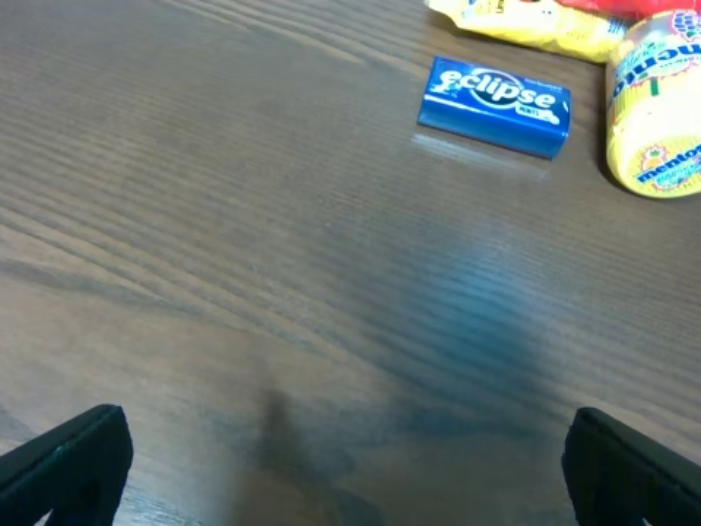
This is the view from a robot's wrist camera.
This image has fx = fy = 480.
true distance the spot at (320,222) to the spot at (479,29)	0.174 m
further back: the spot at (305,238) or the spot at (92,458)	the spot at (305,238)
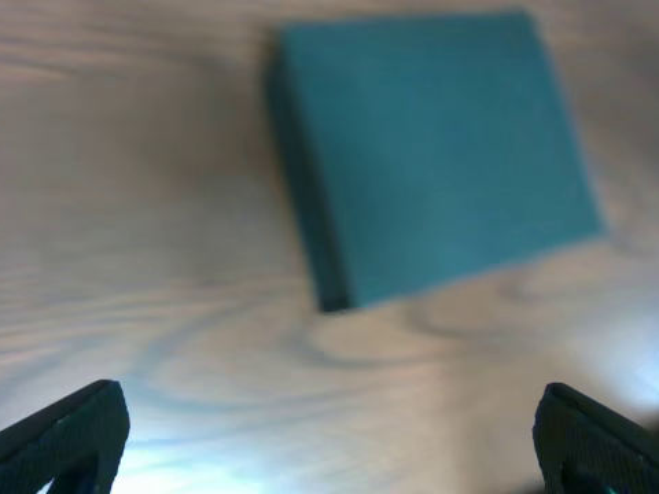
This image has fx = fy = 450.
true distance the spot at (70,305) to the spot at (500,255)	0.278 m
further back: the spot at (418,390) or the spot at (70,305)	the spot at (418,390)
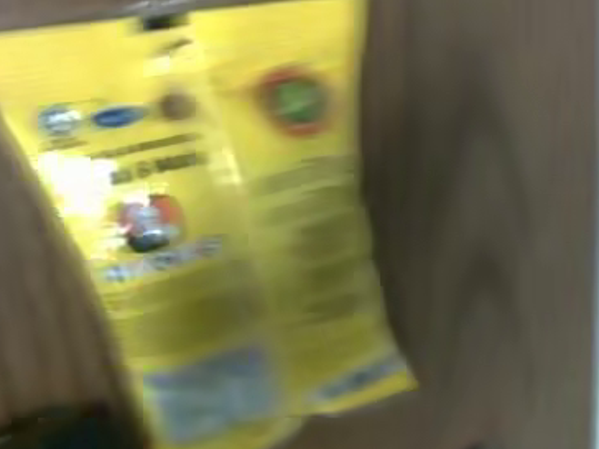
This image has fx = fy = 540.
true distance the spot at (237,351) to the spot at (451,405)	0.155 m
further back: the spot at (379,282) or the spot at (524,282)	the spot at (524,282)
